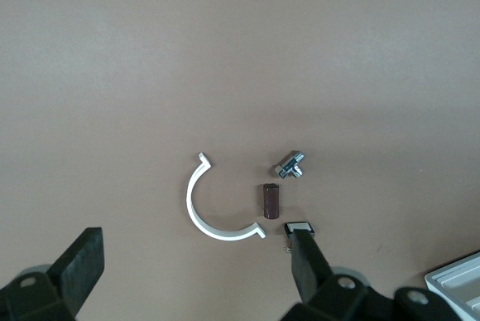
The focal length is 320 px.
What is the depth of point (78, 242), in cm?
13.7
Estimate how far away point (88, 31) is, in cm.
56.0
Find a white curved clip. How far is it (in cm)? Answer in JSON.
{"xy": [199, 222], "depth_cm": 60.2}
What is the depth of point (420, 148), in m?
0.620
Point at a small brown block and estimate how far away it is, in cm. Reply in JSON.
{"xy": [271, 202], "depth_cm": 59.7}
